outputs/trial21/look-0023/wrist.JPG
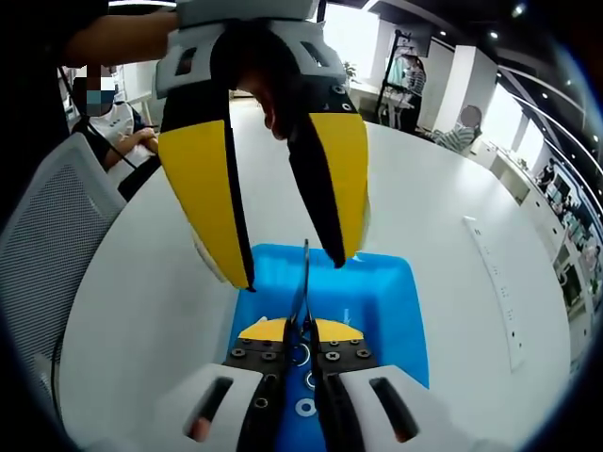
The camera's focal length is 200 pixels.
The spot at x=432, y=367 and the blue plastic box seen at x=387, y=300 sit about 9.0 cm from each other.
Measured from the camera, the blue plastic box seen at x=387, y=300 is 15.0 cm away.
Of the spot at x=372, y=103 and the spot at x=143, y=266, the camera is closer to the spot at x=143, y=266.
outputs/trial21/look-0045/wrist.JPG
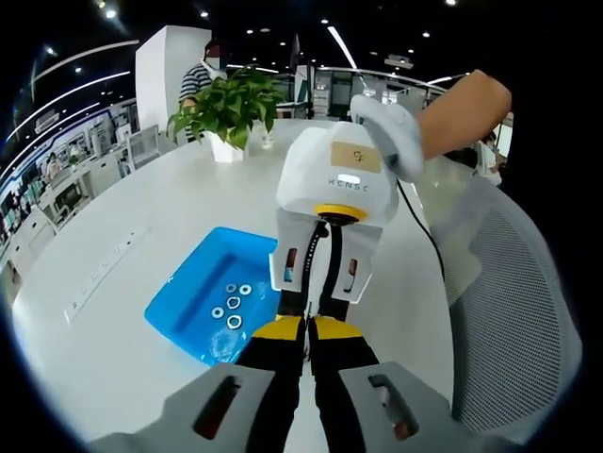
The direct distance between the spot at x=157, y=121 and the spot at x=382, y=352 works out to 348.6 cm.
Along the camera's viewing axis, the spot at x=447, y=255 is 30.2 cm out.
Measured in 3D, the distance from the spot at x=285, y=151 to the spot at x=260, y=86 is 28.3 cm.
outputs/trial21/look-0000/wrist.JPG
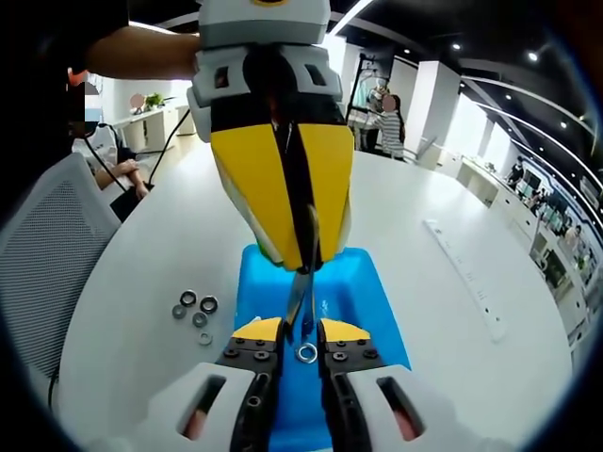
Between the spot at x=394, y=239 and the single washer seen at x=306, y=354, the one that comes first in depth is the single washer seen at x=306, y=354.
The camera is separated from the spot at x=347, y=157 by 6.4 cm.
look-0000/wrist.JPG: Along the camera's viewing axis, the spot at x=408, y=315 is 19.7 cm out.
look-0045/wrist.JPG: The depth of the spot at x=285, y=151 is 73.7 cm.
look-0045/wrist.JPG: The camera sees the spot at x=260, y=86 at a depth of 50.6 cm.
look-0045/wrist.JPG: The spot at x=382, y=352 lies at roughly 17.8 cm from the camera.
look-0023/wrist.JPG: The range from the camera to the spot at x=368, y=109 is 224.8 cm.
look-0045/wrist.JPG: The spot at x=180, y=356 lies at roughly 16.0 cm from the camera.
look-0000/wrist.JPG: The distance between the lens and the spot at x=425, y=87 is 266.9 cm.
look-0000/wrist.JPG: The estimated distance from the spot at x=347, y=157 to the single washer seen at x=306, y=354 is 16.1 cm.
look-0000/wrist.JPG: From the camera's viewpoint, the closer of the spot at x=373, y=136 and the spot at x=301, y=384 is the spot at x=301, y=384.
